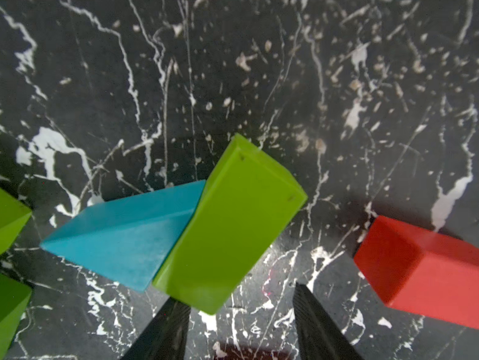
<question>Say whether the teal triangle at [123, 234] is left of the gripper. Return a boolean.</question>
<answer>True</answer>
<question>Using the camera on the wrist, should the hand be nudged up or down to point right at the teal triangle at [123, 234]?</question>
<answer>Go up.</answer>
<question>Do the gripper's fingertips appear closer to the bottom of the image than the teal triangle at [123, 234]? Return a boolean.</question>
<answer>True.</answer>
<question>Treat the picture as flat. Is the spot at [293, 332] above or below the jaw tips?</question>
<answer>The spot at [293, 332] appears below the jaw tips in the picture.</answer>
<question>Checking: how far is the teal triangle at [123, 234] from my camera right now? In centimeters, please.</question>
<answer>Its depth is about 7.0 centimeters.</answer>
